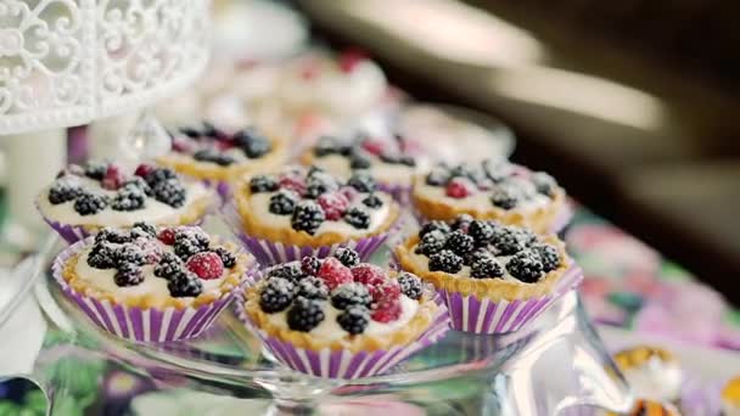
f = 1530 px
Work out how long the berry tartlet at column 342, row 314 is. Give it in cm. A rough figure will do. Just the number.
8
Next: overall length of the golden pastry crust at column 347, row 341. Give it in cm. A rough figure will do. Just the number.
6
Please report the distance between the lens and the golden pastry crust at column 347, row 341. Give it in cm. A rough figure will do. Just the number.
55
